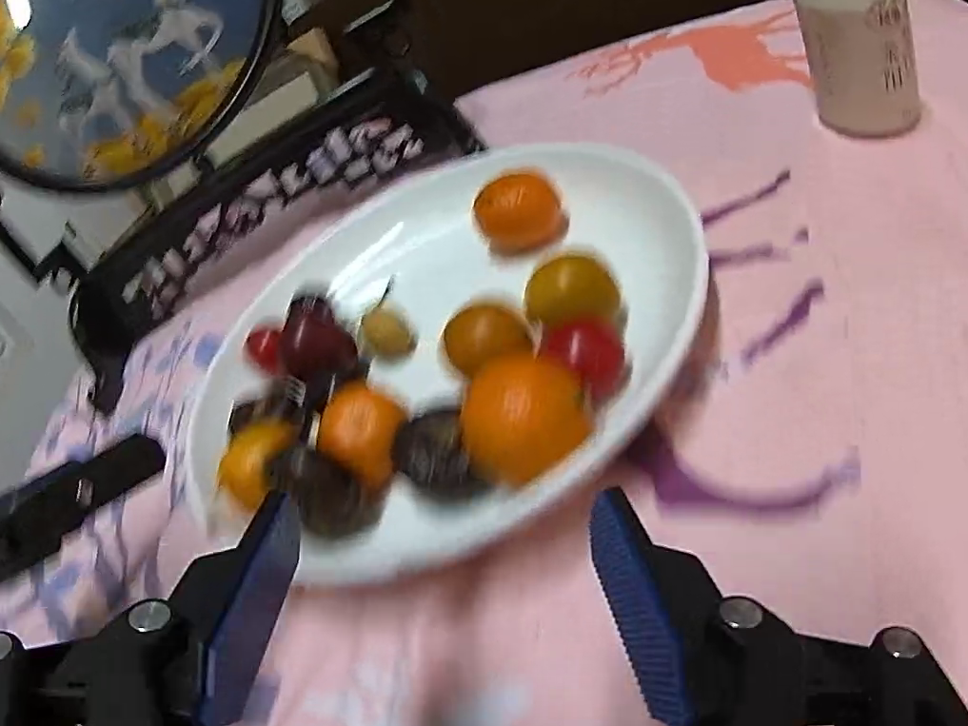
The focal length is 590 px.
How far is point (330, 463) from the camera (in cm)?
19.8
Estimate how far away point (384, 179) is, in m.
0.454
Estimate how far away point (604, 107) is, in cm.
38.4
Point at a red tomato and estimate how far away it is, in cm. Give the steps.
Location: (586, 345)
Edge pixels: (558, 324), (622, 379)
Span in the image = √((622 - 558)² + (379 - 324)²) = 84 px
Actual span ≈ 2.9 cm
Distance from the camera = focal length × actual span / span in the image = 590 × 2.9 / 84 = 20.4 cm
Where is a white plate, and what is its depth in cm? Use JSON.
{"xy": [628, 212], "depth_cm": 25.6}
